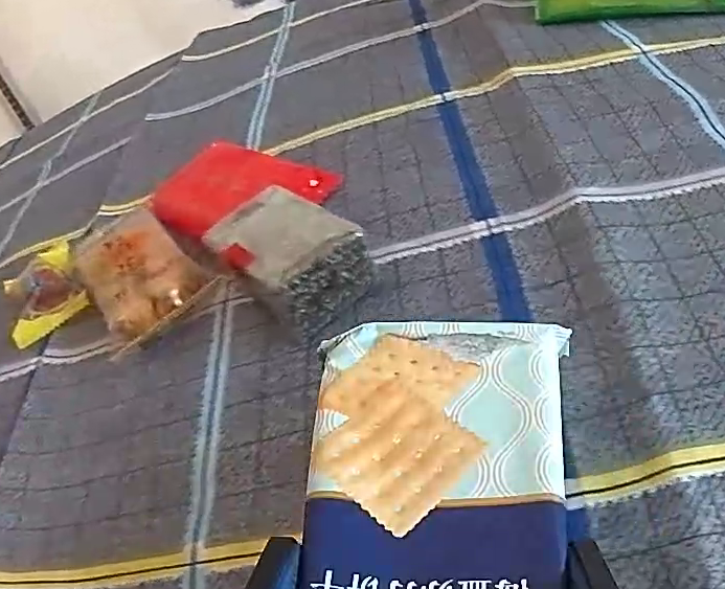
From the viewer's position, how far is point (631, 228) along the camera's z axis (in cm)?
20.2

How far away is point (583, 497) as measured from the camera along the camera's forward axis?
14.4 cm

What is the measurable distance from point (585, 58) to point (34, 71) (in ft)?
2.27

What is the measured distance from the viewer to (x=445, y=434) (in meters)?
0.12

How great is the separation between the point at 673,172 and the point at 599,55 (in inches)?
4.26

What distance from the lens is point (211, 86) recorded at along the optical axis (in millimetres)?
445

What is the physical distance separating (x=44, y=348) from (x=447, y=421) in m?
0.23

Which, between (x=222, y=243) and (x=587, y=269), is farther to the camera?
(x=222, y=243)

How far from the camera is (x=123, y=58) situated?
71.5 cm

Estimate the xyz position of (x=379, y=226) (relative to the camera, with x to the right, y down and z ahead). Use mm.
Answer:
(6, -26, 249)

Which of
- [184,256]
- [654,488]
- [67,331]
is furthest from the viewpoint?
[67,331]

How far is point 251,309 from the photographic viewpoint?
240mm

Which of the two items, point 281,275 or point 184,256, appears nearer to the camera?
point 281,275

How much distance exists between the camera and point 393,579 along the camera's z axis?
0.10 meters

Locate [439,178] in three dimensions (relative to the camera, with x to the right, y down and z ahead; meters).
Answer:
(0.031, -0.048, 0.259)

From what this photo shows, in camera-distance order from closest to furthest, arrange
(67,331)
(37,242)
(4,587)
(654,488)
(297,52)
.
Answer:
(654,488), (4,587), (67,331), (37,242), (297,52)

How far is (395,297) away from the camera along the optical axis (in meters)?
0.22

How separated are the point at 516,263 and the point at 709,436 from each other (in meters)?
0.09

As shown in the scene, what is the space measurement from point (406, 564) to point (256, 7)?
70.4cm

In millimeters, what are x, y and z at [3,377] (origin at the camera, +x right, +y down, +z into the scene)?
(-179, 34, 282)

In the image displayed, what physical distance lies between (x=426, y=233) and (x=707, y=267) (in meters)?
0.10

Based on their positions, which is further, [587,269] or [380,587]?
[587,269]

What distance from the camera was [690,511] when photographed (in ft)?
0.43
